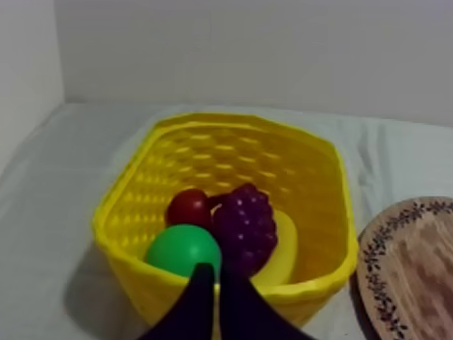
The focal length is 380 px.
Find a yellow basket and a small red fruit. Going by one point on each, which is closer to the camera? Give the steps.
Yellow basket: pixel (209, 151), depth ≈ 40.4 cm
Small red fruit: pixel (189, 209), depth ≈ 36.7 cm
Comparison: 36.7 < 40.4
Closer: small red fruit
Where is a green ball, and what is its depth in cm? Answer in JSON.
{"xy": [184, 247], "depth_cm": 29.9}
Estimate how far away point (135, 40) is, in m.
0.62
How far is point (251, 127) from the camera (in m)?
0.39
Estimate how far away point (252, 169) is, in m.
0.41
